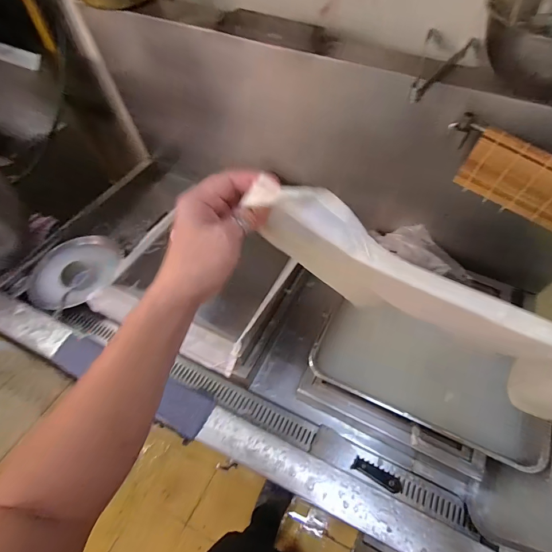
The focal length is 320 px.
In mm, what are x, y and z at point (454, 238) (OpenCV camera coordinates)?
(585, -120, 1010)

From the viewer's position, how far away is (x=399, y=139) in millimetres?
991

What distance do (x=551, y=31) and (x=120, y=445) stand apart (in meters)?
0.962

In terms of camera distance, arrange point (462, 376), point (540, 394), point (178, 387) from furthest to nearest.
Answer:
point (178, 387) → point (462, 376) → point (540, 394)

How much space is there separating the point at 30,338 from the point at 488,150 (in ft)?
3.696

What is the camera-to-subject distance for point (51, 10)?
138.7 centimetres

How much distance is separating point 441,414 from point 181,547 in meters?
1.174

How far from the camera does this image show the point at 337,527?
125.8 centimetres

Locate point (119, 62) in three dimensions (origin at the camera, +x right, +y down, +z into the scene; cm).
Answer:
(-53.7, -74.2, 121.6)

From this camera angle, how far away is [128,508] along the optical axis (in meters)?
1.325

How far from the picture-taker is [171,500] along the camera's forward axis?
132.2cm

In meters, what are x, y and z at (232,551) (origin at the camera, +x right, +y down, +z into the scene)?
(-0.161, 1.061, 1.204)

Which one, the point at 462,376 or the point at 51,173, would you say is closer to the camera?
the point at 462,376

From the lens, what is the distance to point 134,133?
1.305 meters

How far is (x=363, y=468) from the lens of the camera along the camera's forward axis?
0.695 m

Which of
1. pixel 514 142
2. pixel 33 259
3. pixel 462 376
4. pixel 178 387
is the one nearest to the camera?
pixel 514 142

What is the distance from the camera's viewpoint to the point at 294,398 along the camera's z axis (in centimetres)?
79.7

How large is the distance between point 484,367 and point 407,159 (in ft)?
2.164

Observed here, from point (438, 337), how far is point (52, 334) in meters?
0.961

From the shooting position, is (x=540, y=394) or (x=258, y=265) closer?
(x=540, y=394)

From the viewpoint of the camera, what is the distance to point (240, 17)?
0.760 m

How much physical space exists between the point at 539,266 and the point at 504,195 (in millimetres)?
360

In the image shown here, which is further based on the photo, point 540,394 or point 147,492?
point 147,492
